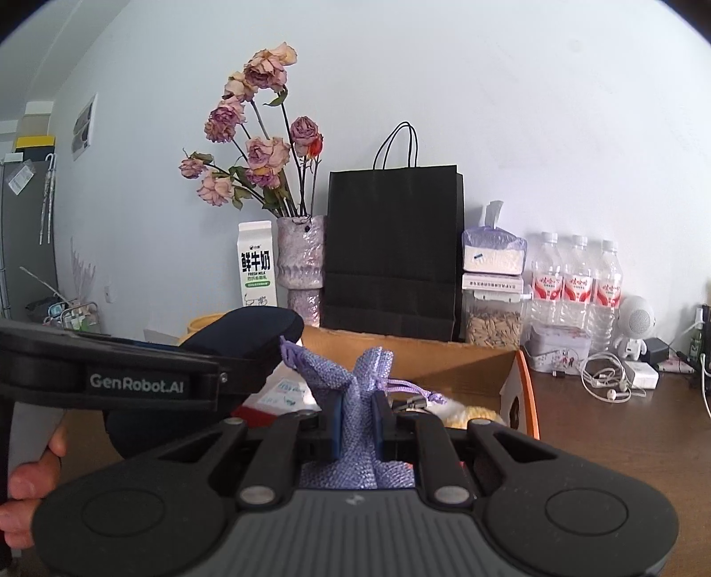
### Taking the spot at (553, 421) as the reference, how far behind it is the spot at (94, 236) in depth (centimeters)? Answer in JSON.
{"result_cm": 94.3}

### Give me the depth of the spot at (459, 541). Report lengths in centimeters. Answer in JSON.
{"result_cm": 4.2}

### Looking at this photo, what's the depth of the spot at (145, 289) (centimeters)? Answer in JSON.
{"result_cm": 112.8}

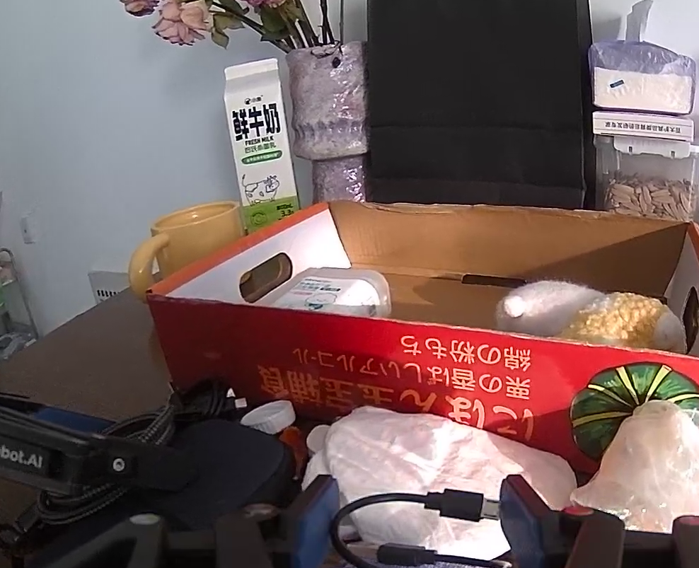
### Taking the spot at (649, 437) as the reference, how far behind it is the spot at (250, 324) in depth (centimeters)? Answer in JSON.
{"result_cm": 12.3}

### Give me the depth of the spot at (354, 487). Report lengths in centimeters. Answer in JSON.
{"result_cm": 19.9}

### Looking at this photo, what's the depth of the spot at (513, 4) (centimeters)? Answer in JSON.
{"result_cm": 47.9}

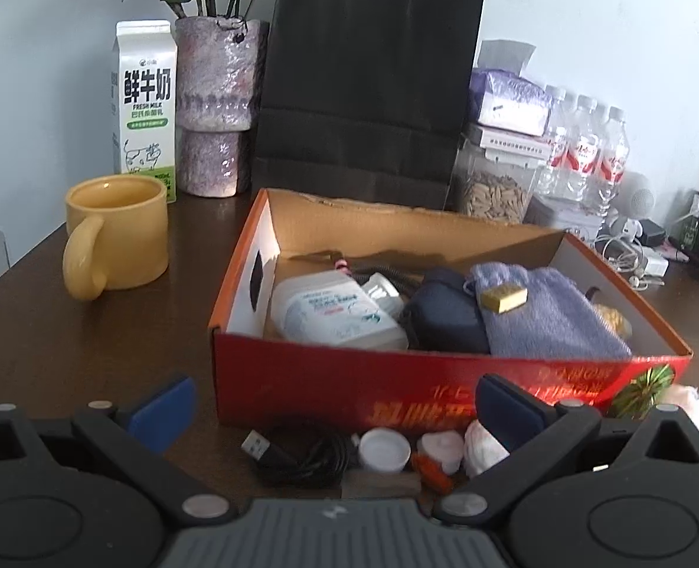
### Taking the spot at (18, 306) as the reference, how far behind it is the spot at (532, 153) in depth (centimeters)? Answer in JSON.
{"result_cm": 19.3}

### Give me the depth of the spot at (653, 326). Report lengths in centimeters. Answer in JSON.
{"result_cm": 29.3}

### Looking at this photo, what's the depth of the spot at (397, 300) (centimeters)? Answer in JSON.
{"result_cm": 31.4}

